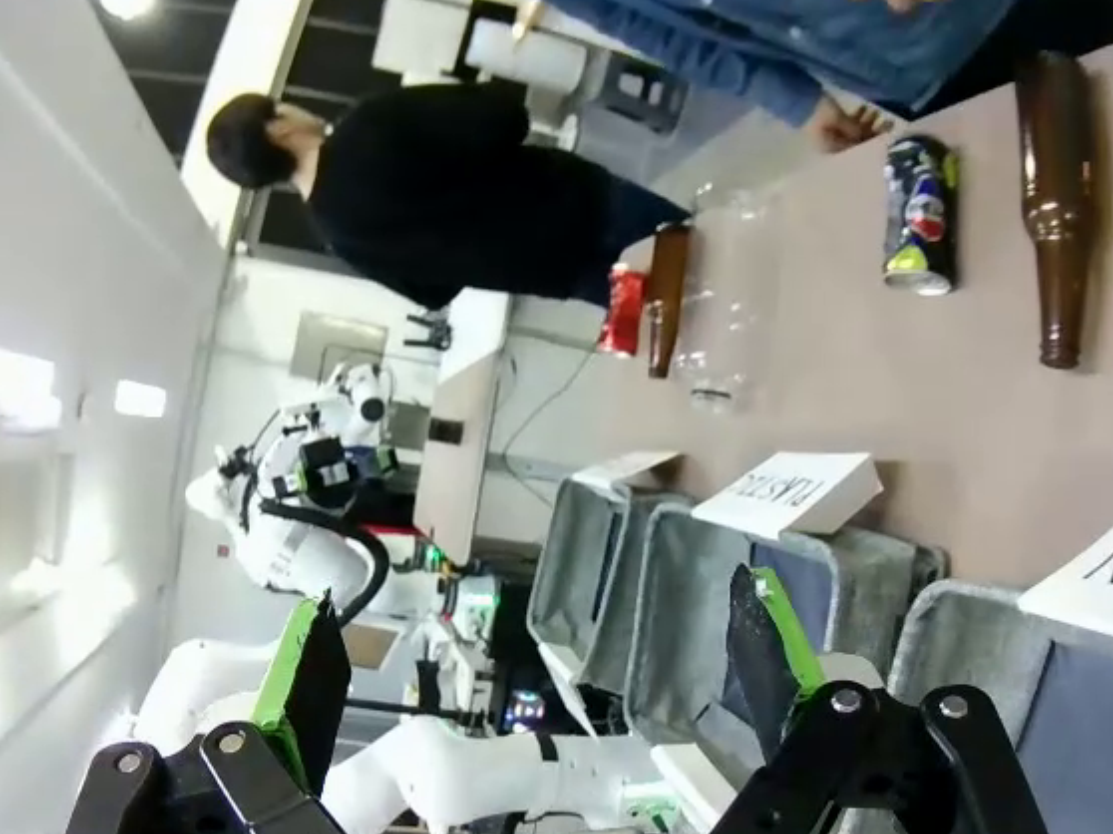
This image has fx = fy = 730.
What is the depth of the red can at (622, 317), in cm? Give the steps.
Real size ≈ 12.5 cm
Endpoints: (616, 354), (632, 269)
Size in pixels = √((632 - 616)² + (354 - 269)²) = 86 px
Distance = focal length · real size / size in pixels = 730 · 12.5 / 86 = 106.1 cm
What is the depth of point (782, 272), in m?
0.68
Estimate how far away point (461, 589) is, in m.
1.97
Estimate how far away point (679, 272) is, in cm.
86.2
